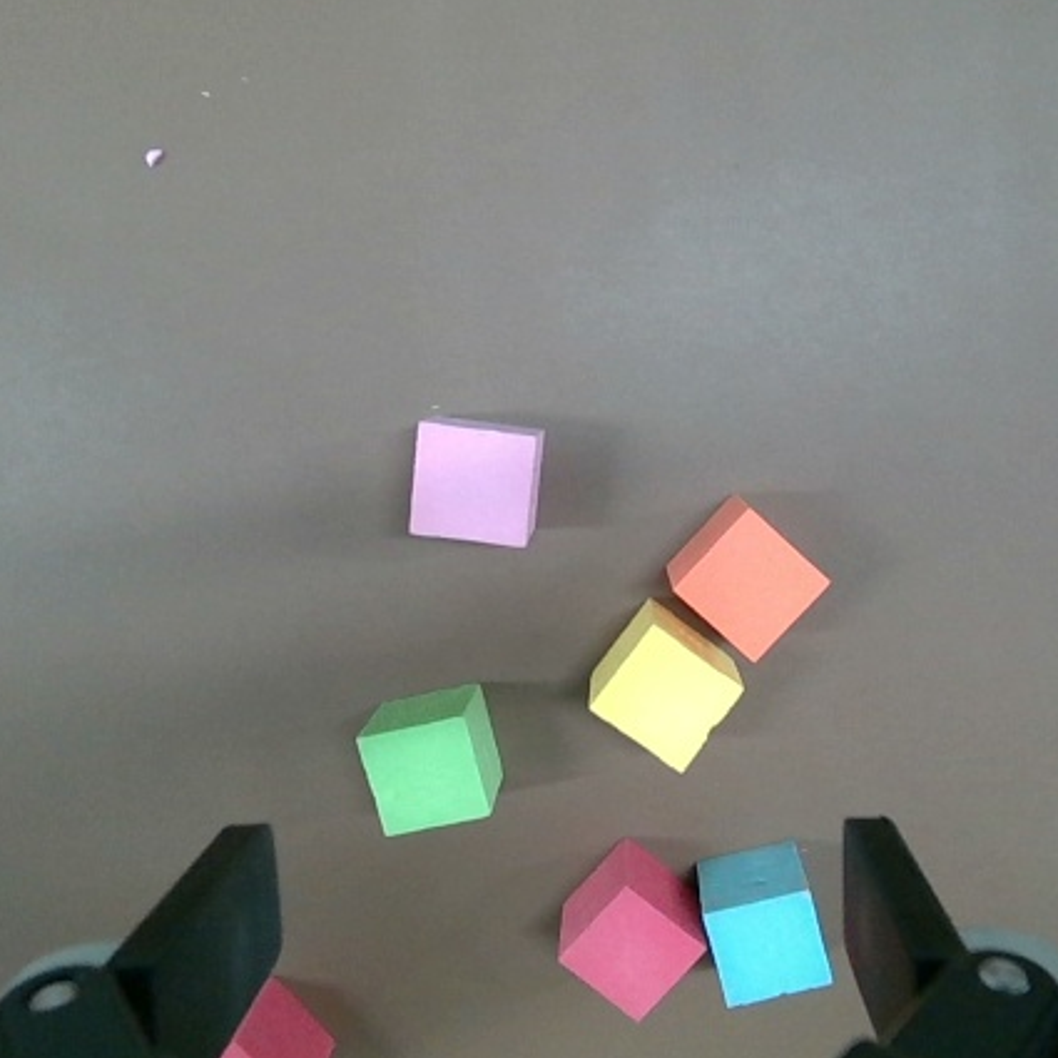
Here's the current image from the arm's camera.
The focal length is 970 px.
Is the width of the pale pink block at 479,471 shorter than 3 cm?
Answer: no
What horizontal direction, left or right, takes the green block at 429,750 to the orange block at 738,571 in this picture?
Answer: right
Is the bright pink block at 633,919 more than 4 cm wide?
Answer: yes
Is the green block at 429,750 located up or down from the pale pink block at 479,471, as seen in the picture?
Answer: down
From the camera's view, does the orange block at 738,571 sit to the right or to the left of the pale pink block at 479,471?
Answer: right
